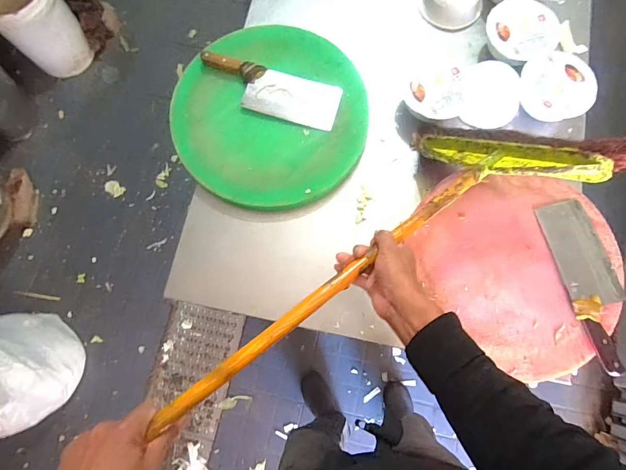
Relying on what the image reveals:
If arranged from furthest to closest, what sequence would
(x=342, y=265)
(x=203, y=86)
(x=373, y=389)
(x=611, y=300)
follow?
(x=373, y=389) > (x=203, y=86) > (x=611, y=300) > (x=342, y=265)

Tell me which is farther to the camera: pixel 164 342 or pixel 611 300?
pixel 164 342

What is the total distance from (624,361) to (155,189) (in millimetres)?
1921

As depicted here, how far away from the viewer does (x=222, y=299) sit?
2.453 feet

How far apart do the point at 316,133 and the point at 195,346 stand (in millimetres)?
1089

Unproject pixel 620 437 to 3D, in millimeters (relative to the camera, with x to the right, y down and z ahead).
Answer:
(1053, 692, 1211)

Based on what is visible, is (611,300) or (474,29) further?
(474,29)

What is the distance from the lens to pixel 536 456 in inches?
13.27

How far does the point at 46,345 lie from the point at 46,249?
43.8 cm

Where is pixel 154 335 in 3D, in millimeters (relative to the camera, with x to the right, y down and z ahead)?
(-638, 409, 1498)

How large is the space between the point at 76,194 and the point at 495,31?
169.3cm

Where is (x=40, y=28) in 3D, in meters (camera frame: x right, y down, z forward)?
(-1.065, -0.808, 1.489)

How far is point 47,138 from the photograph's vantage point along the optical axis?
1.688 m

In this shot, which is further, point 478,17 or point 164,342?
point 164,342

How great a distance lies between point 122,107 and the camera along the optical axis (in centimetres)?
173.5

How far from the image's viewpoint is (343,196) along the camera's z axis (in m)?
0.763

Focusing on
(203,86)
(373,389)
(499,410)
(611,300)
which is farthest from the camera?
(373,389)

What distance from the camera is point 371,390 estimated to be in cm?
143.6

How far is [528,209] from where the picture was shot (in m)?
0.717

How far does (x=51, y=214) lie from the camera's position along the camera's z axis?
64.34 inches

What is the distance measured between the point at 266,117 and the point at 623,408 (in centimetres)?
149.6

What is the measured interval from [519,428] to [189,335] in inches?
53.58

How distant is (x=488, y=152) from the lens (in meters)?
0.624
